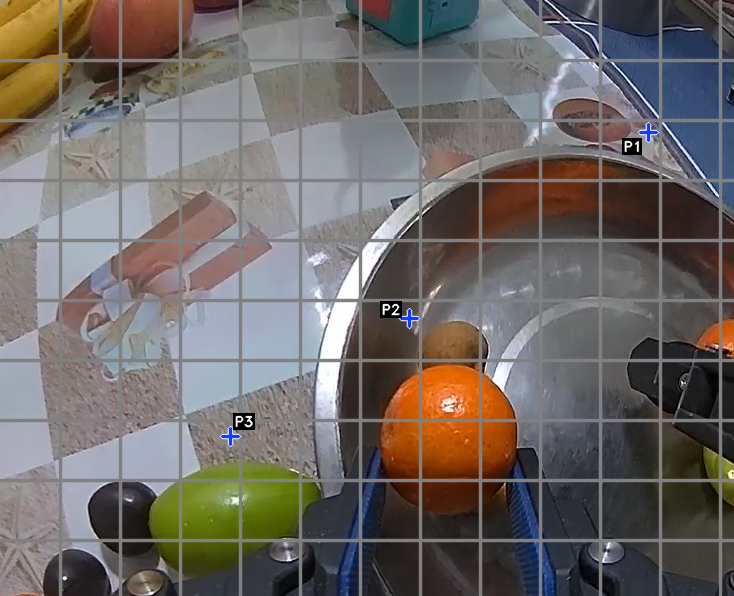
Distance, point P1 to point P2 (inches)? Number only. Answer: 8.0
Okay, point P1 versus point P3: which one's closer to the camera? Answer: point P3
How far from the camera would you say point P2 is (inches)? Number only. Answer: 7.0
